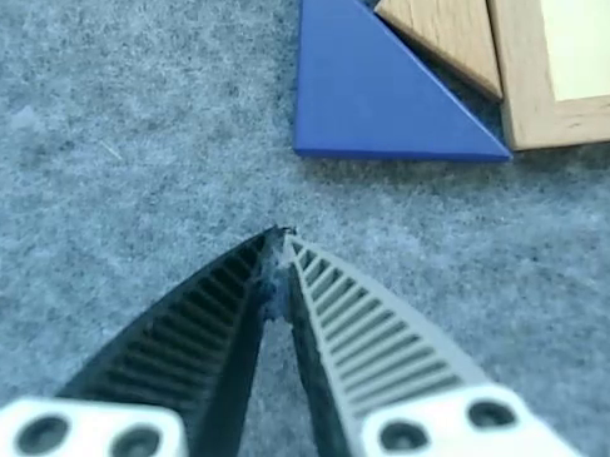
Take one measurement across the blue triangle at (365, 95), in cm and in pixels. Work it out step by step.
Physical span ≈ 3.1 cm
Edge pixels: (306, 155), (411, 51)
Span in the image = sqrt((411 - 306)^2 + (155 - 51)^2) = 148 px
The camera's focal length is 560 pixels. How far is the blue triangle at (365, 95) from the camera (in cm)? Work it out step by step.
Depth = focal length * physical span / span in the image = 560 * 3.1 / 148 = 11.7 cm
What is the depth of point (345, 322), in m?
0.092
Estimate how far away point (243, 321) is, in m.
0.100
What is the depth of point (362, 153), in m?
0.121
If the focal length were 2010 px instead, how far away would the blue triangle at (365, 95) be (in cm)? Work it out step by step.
Depth = focal length * physical span / span in the image = 2010 * 3.1 / 148 = 42.1 cm
